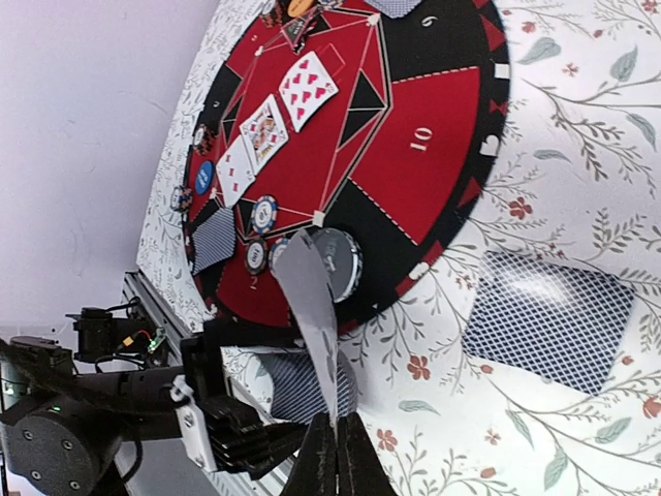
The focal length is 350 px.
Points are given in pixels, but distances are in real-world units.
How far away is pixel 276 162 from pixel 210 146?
17.0cm

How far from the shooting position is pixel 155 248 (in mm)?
578

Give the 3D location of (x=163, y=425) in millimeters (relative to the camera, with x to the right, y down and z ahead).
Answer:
(-120, 127, 208)

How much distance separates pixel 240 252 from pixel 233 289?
1.64 inches

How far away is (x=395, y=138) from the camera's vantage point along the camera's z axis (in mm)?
260

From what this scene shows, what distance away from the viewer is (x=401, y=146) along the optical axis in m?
0.256

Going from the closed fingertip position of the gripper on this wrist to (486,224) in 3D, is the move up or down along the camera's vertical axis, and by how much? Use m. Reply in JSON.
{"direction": "up", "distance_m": 0.065}

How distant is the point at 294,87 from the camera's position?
34.7 cm

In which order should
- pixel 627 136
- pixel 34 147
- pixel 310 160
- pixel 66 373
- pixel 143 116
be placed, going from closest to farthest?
pixel 627 136
pixel 66 373
pixel 310 160
pixel 34 147
pixel 143 116

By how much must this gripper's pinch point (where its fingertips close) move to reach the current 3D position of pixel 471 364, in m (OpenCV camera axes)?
(0.085, 0.021, 0.106)

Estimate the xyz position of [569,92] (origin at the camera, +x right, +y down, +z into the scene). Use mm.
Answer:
(150, -97, 173)

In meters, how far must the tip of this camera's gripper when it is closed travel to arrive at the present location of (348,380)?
0.170

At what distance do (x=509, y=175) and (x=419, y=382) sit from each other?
5.81 inches

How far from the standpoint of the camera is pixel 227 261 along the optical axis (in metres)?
0.393

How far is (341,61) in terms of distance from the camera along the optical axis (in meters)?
0.314

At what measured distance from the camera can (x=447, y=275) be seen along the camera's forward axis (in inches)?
8.66

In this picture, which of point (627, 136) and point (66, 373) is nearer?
point (627, 136)

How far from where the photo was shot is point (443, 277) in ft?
0.727

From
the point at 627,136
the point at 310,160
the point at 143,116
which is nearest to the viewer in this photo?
the point at 627,136

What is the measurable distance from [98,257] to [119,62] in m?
0.419

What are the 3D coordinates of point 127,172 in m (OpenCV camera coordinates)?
(-0.437, -0.157, 0.655)

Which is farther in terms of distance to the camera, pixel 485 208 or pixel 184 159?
pixel 184 159

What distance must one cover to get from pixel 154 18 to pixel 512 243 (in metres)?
0.793

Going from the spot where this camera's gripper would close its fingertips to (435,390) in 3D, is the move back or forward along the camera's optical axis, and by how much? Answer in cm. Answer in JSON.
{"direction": "forward", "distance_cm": 11.9}

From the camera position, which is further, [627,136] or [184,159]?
[184,159]

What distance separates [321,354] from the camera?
0.114 metres

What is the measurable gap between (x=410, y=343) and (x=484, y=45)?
222mm
